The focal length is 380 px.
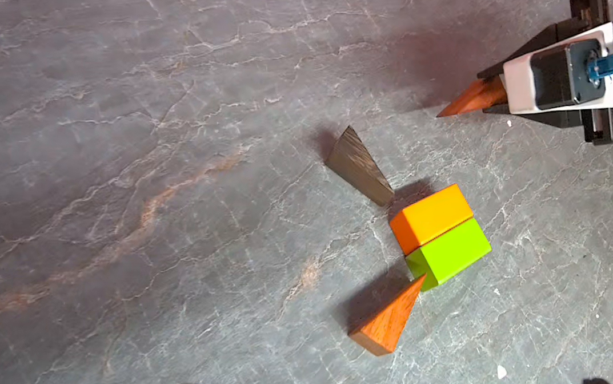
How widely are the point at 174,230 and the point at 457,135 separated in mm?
262

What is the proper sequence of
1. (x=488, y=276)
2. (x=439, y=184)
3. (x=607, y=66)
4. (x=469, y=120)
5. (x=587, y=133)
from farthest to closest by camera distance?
(x=469, y=120) → (x=439, y=184) → (x=488, y=276) → (x=587, y=133) → (x=607, y=66)

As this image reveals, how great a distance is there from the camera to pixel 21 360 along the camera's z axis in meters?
0.25

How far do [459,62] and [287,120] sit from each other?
217 mm

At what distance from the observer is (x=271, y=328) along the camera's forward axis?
271 millimetres

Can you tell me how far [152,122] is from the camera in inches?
12.34

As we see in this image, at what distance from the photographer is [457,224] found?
29.4 cm

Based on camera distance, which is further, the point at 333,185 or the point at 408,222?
the point at 333,185

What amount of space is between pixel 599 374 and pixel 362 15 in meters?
0.40

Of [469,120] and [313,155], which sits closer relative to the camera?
[313,155]

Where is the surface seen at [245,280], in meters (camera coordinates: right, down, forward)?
(-0.038, 0.056, 0.280)

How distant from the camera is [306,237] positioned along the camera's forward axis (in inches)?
11.80

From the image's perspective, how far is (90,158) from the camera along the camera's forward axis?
296 millimetres

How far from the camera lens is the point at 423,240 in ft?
0.93

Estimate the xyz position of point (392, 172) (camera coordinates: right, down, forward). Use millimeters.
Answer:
(78, -16, 335)

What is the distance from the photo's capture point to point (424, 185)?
1.105ft

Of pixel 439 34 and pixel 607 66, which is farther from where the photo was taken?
pixel 439 34

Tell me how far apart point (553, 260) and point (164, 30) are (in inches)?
15.60

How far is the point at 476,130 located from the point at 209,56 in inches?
10.21

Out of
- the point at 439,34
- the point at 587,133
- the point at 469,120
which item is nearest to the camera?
the point at 587,133

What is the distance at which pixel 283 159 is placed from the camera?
0.32 metres

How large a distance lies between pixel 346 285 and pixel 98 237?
0.16 metres

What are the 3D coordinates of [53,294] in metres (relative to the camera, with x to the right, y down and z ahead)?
(-0.140, 0.055, 0.261)
